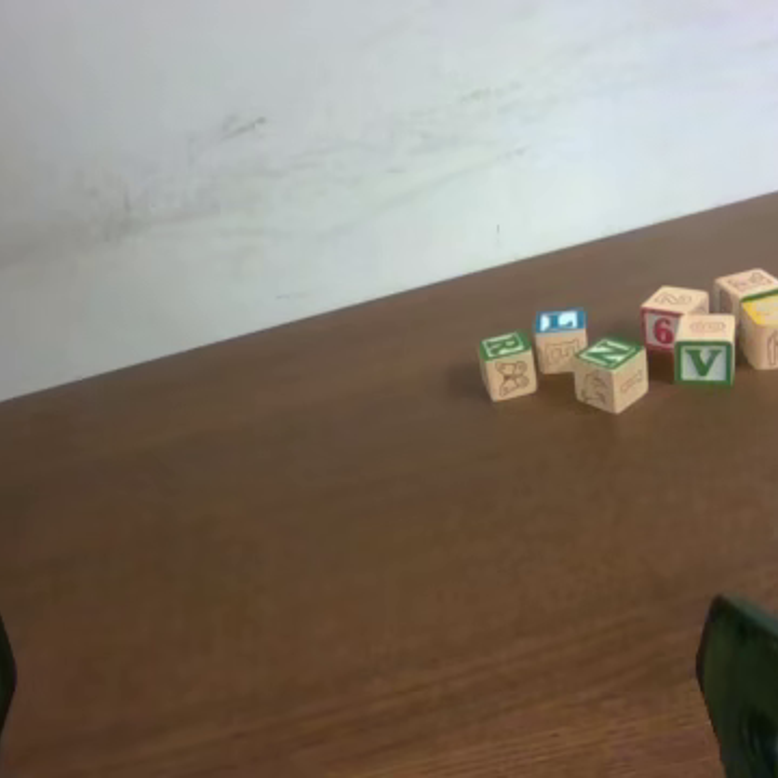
[INFO] claw tip to the neighbour cube at (610, 364) distance: 333 mm
[INFO] side shift to align with the blue-faced cube at (562, 338): 126 mm right
[INFO] fingertip approach distance the blue-faced cube at (562, 338): 336 mm
